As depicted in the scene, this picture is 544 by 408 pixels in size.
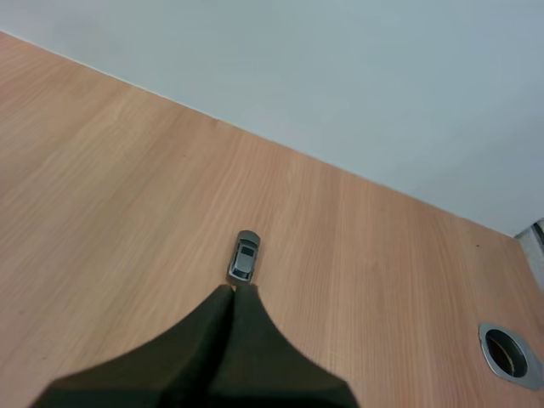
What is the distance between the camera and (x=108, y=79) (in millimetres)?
488

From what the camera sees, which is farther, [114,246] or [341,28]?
[341,28]

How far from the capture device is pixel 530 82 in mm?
390

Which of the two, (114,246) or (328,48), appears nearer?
(114,246)

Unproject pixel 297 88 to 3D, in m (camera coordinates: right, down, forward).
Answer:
(0.031, -0.163, 0.451)

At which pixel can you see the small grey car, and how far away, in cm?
(244, 257), 34.3 cm

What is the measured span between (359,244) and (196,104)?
316 mm

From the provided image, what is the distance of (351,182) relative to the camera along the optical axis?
51.7cm

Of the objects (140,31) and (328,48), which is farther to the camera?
(140,31)

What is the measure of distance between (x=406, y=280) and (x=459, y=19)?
310mm

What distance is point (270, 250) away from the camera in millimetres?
387

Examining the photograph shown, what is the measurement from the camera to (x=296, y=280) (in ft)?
1.219

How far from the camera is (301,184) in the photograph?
18.72 inches

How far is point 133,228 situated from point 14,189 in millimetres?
125

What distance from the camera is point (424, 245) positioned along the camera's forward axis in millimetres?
479

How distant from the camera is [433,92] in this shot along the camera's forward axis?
41.9 cm

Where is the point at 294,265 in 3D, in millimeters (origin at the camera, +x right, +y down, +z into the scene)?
(24, 68, 384)

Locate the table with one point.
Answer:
[103, 170]

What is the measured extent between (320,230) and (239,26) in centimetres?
27.7
